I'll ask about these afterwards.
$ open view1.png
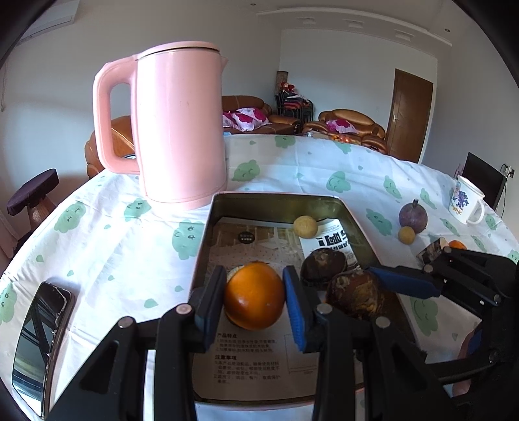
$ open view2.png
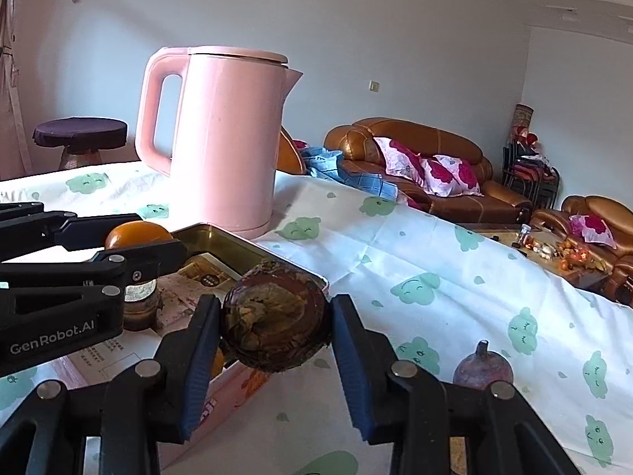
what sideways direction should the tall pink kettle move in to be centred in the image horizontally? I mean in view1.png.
right
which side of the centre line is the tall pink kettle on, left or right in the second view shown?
left
